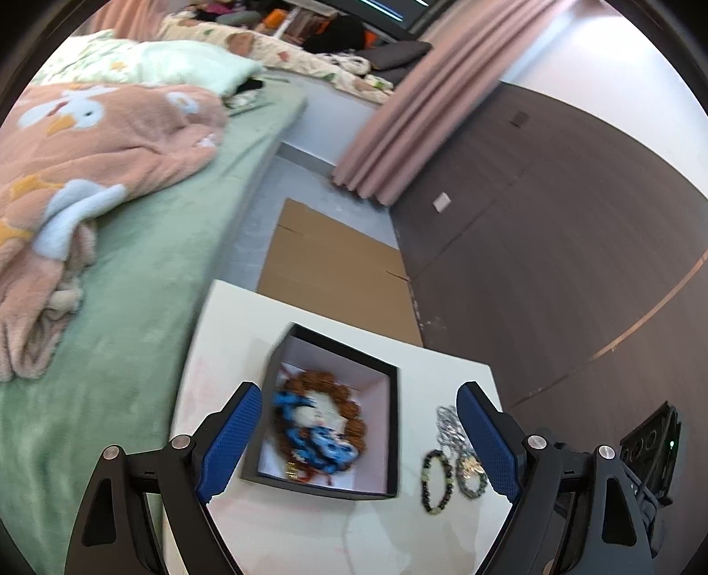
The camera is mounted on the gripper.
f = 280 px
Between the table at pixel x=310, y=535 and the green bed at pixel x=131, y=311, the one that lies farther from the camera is the green bed.
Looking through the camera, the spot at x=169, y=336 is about 0.198 m away.
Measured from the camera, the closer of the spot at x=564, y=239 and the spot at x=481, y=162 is the spot at x=564, y=239.
